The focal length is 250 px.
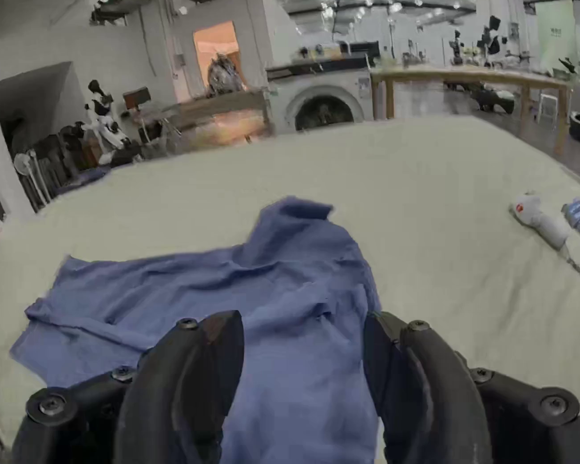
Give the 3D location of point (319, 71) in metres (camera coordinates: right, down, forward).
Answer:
(0.157, -0.871, 1.179)

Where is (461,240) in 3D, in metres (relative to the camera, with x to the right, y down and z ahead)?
(0.255, 0.019, 0.322)

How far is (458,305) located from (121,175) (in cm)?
128.5

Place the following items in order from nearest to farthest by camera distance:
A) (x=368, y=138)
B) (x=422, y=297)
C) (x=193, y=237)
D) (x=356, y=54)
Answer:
1. (x=422, y=297)
2. (x=193, y=237)
3. (x=368, y=138)
4. (x=356, y=54)

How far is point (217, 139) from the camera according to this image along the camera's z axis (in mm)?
1763

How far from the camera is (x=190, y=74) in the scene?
17.599 ft

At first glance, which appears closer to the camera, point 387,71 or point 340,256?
point 340,256

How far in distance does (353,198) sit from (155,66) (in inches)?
263.40

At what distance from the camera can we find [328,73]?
1.179 meters

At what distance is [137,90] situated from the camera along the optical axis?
14.336ft

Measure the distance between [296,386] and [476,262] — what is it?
276 millimetres

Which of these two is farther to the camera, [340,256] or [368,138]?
[368,138]

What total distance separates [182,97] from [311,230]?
6547 millimetres

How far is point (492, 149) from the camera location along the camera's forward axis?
1.752 ft

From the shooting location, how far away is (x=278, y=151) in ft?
2.640

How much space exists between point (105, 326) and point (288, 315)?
294 millimetres

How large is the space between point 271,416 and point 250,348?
3.32 inches

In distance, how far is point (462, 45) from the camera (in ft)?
12.783

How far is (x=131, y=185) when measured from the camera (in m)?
0.840

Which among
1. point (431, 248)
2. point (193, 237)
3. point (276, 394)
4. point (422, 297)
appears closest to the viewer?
point (276, 394)

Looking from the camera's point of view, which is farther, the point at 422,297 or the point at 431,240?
the point at 431,240

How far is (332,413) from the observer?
0.644ft

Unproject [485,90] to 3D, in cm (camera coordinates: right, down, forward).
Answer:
(296.0, -205.9, 262.6)
